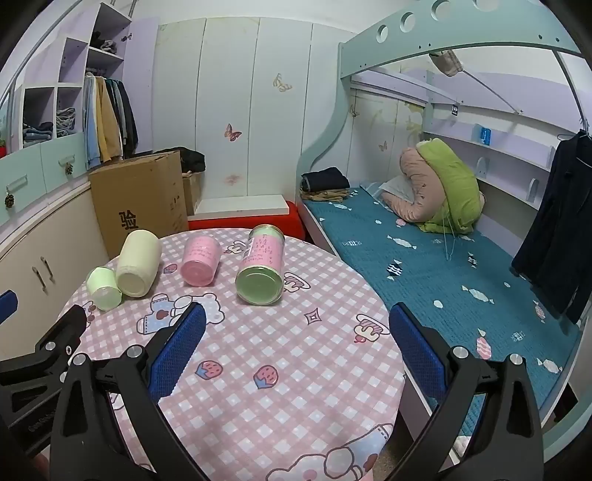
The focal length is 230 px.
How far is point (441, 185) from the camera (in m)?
1.163
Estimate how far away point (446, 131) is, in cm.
147.8
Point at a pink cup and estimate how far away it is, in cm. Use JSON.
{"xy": [202, 252], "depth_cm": 34.2}
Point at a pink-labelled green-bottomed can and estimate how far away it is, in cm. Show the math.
Position in the image: (259, 276)
Edges: (240, 264), (282, 265)
Size in pixels = √((282 - 240)² + (265 - 264)²) = 42 px
True size ≈ 6.0 cm
Depth = focal length × true size / size in pixels = 230 × 6.0 / 42 = 32.9 cm
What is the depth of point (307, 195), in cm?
159.2
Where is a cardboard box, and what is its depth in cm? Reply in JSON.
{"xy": [192, 181], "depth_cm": 134.3}
